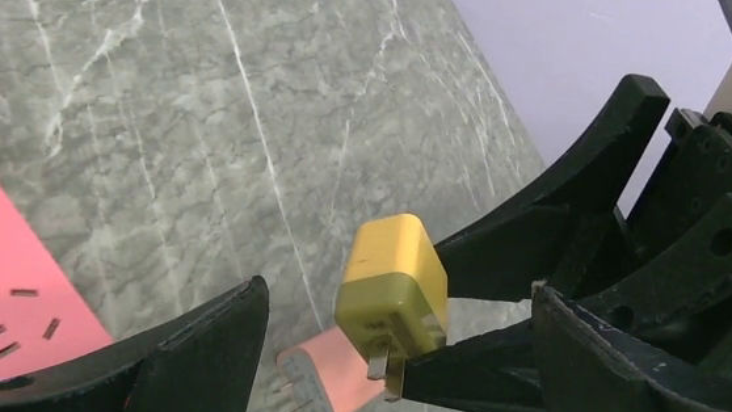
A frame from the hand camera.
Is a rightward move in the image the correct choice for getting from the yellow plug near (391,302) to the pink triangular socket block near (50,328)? no
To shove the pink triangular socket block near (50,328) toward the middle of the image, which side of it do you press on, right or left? left
